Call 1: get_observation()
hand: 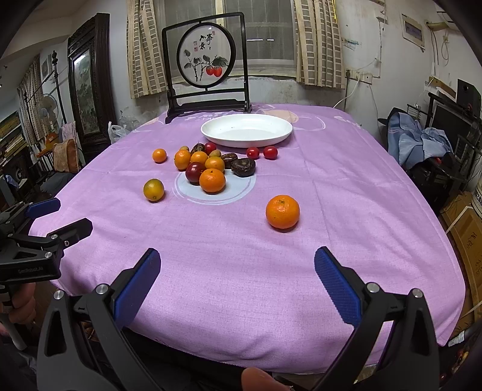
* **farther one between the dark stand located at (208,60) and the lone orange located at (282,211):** dark stand
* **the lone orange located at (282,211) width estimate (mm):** 44
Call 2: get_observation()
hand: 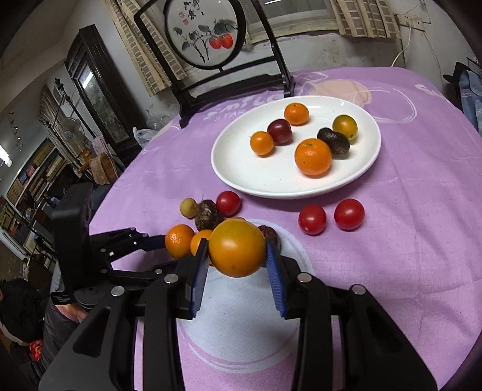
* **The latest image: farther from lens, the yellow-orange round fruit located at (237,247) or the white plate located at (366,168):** white plate
